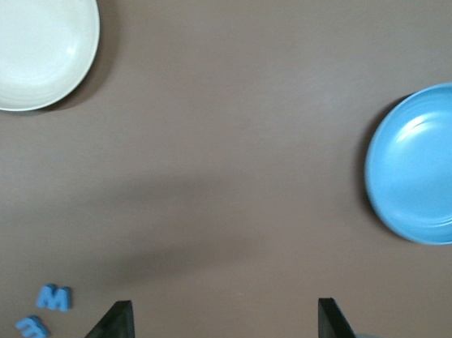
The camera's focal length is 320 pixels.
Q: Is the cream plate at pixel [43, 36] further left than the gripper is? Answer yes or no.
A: yes
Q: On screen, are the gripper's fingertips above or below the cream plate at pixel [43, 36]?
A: In the photo, the gripper's fingertips are below the cream plate at pixel [43, 36].
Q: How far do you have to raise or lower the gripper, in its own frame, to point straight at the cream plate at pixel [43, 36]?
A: Shift 21.6 centimetres up.
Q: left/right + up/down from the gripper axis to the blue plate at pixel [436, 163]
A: You'd move 25.6 centimetres to the right and 6.5 centimetres up.
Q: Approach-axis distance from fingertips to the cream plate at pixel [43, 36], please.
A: Looks like 23.2 centimetres.
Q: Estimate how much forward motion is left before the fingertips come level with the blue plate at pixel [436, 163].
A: The blue plate at pixel [436, 163]: 24.4 centimetres.
